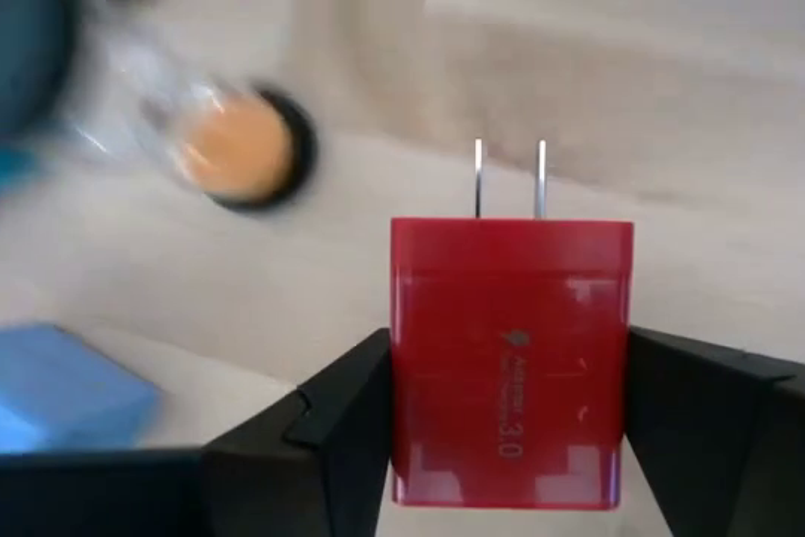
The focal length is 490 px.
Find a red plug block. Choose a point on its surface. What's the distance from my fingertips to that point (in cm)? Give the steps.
Where the fingertips would meet: at (508, 349), depth ≈ 10.9 cm
Red plug block: at (512, 285), depth ≈ 8.6 cm
Forward = object depth − fingertip depth = 8.6 − 10.9 = -2.3 cm
Right of the fingertips ≈ -0.2 cm
Down from the fingertips ≈ -1.5 cm
Straight-line distance = √(forward² + right² + down²) = √((-2.3)² + (-0.2)² + (-1.5)²) = 2.8 cm
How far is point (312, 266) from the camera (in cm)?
17.6
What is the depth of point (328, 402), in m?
0.07
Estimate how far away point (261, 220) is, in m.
0.18
